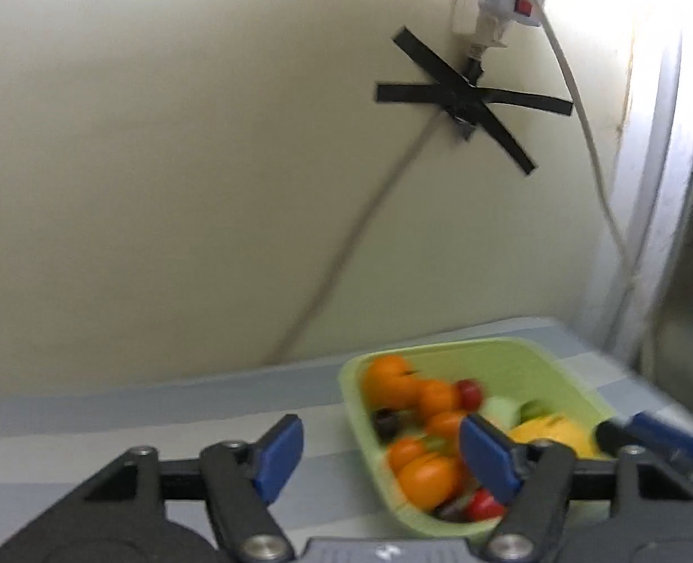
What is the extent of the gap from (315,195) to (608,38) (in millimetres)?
410

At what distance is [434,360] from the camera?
33.5 centimetres

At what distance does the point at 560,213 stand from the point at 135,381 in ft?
1.672

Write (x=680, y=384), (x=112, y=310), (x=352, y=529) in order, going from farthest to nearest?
1. (x=680, y=384)
2. (x=112, y=310)
3. (x=352, y=529)

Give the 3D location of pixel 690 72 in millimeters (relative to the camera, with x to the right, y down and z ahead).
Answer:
(417, -285, 340)

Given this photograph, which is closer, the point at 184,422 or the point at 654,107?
the point at 184,422

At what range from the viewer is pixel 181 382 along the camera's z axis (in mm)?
372

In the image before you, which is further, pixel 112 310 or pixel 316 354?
pixel 316 354

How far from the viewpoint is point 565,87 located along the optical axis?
38.6 cm

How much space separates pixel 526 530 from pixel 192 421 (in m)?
0.318

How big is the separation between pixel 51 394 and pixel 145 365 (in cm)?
11.6

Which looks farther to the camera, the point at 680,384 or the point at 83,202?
the point at 680,384

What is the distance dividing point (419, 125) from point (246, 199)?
0.167 metres

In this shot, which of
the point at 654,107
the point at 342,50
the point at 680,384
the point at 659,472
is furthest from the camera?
the point at 680,384

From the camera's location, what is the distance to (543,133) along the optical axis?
403mm

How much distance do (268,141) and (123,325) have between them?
20.8 centimetres

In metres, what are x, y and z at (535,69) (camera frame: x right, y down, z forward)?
(0.190, -0.231, 0.366)

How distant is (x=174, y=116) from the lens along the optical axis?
0.294 m

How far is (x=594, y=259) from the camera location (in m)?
0.509

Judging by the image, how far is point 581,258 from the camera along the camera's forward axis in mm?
502

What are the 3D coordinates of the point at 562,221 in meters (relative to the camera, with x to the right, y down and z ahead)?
(0.264, -0.081, 0.463)

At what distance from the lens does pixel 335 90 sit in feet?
1.070

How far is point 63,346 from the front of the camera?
1.078 ft
